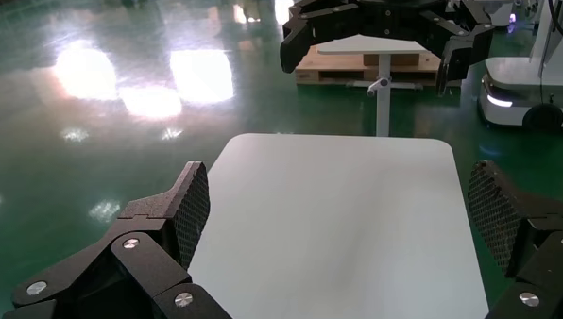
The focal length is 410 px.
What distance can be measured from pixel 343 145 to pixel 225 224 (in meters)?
0.354

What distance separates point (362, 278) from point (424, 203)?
0.232m

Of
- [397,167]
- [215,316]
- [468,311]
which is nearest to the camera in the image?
[215,316]

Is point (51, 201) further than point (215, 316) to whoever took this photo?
Yes

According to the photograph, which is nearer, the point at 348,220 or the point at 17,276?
the point at 348,220

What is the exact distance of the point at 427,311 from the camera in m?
0.599

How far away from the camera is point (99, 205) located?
1.889 meters

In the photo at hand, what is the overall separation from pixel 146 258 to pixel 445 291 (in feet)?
2.040

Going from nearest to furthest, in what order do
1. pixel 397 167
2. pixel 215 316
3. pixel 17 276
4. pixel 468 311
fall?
1. pixel 215 316
2. pixel 468 311
3. pixel 397 167
4. pixel 17 276

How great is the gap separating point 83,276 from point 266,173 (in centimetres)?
77.0

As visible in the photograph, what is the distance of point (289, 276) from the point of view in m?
0.656

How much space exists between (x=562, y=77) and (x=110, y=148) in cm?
224.7

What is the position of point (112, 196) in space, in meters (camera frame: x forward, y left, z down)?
(1.934, 0.770, 0.170)

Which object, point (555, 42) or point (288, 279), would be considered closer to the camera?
point (288, 279)

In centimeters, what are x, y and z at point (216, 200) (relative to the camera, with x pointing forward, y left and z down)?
(80.3, 12.3, 7.9)

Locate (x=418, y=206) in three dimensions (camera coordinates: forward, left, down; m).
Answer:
(0.783, -0.267, 0.090)

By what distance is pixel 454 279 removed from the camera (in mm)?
642

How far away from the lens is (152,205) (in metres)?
0.130

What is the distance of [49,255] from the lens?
1660mm

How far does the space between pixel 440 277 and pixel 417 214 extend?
146mm

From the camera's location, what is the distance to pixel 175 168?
2096mm

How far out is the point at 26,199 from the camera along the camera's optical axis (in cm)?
195.2

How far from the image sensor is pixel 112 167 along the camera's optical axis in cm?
212.1
